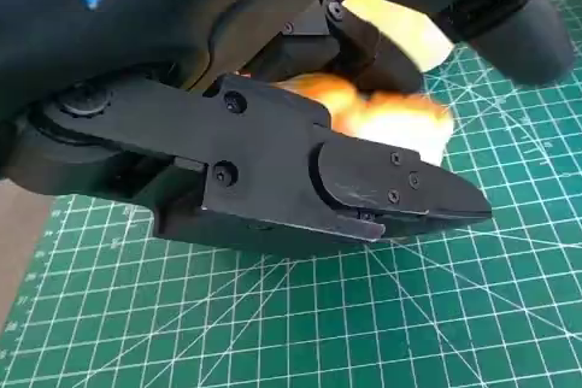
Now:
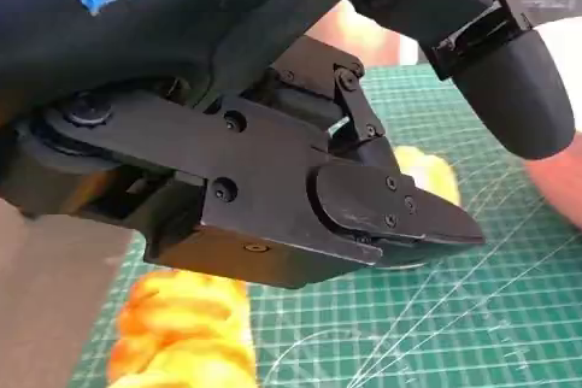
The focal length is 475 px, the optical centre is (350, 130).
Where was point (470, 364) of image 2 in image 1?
[486, 164]
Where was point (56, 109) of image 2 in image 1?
on the gripper
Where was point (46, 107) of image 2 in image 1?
on the gripper
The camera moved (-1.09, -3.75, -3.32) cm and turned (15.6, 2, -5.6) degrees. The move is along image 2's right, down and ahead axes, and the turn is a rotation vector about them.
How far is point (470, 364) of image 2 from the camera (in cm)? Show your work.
Match in image 1: (486, 164)
Lens distortion: small
Without the rotation = (486, 164) rotated by (-15.6, -2, 5.6) degrees = (465, 312)
Parallax in y = 312 - 364 = -52 px
Pixels from centre = 312 - 130 = 182 px
Depth = (focal length * move down - pixels from centre * move ahead) / parallax = (475 * (-3.75) - 182 * (-3.32)) / (-52) = (-1781.25 - (-604.24)) / (-52) = -1177.01 / (-52) = 22.6 cm
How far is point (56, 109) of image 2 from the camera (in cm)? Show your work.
Match in image 1: it moves with the camera, so can't triangulate
Estimated depth: about 6.0 cm
